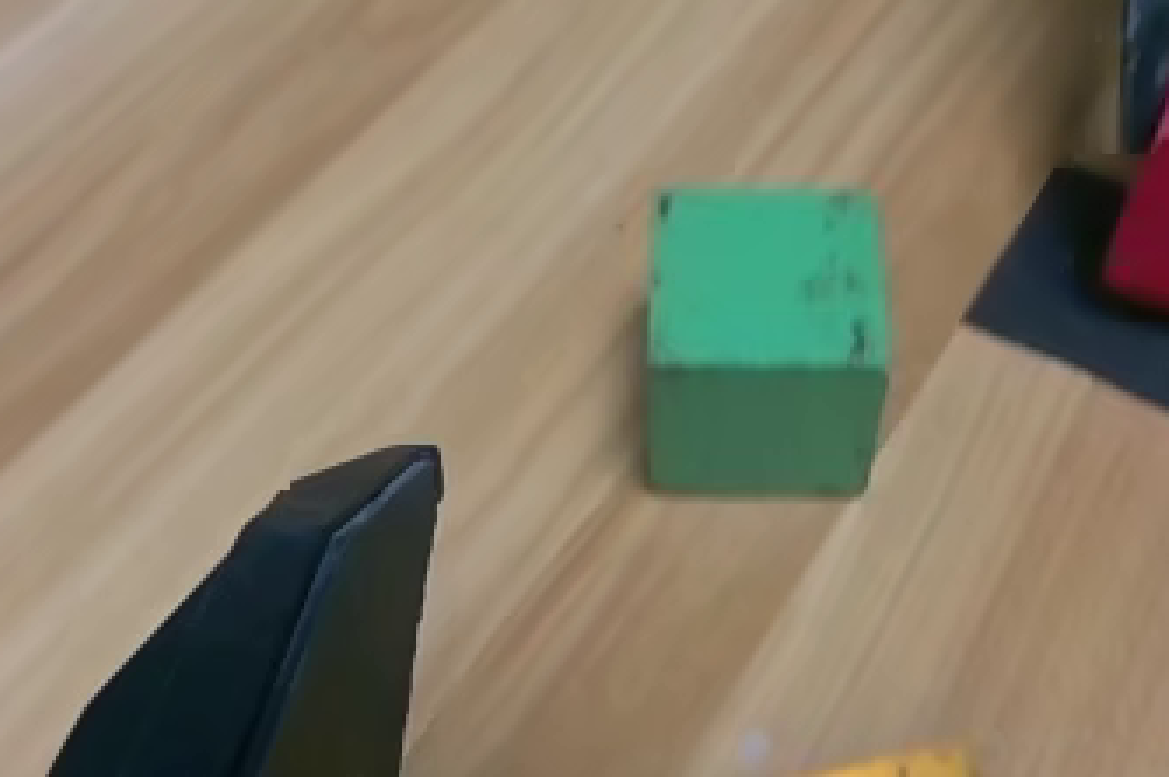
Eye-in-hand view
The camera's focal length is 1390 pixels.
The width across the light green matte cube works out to 3.8cm.
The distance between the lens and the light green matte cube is 22.0cm.
